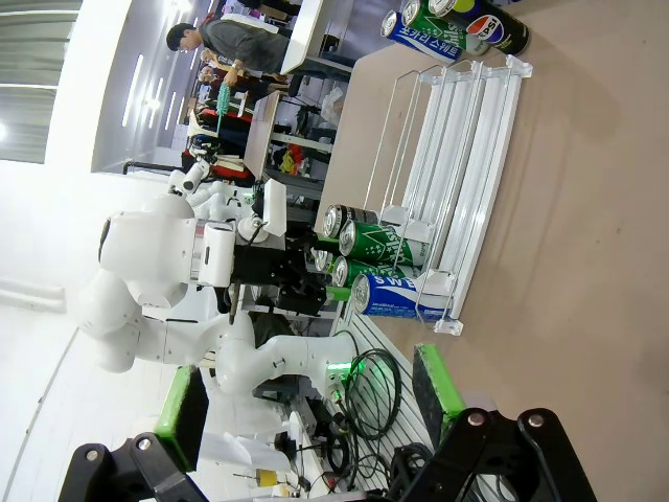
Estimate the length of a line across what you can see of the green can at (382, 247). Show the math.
Actual size ≈ 5.3 cm
Opposite edges: (380, 262), (386, 226)
Apparent size = sqrt((386 - 380)^2 + (262 - 226)^2) = 36 px
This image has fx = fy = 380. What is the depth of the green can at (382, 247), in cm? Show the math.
Depth = focal length * actual size / apparent size = 380 * 5.3 / 36 = 55.9 cm
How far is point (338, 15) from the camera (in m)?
3.997
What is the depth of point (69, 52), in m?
2.848
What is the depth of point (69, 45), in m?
2.814
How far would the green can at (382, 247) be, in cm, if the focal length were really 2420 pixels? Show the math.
Depth = focal length * actual size / apparent size = 2420 * 5.3 / 36 = 356.3 cm
